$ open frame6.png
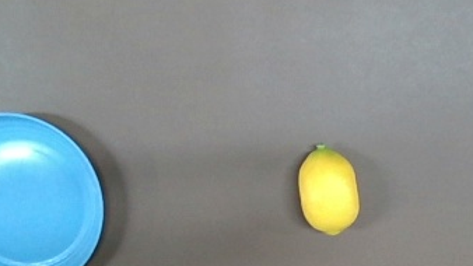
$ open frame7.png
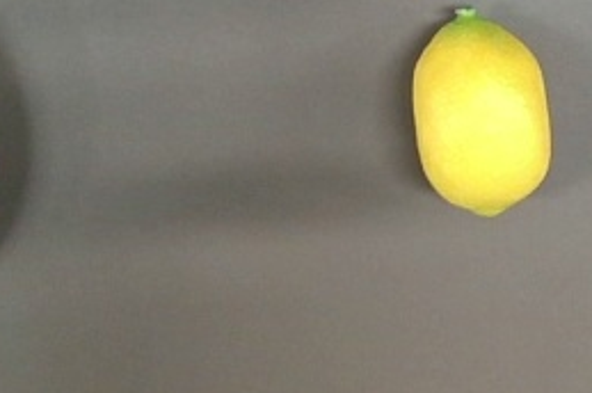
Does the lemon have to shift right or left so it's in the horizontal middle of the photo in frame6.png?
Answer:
Left.
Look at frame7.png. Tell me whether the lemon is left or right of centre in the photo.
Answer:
Right.
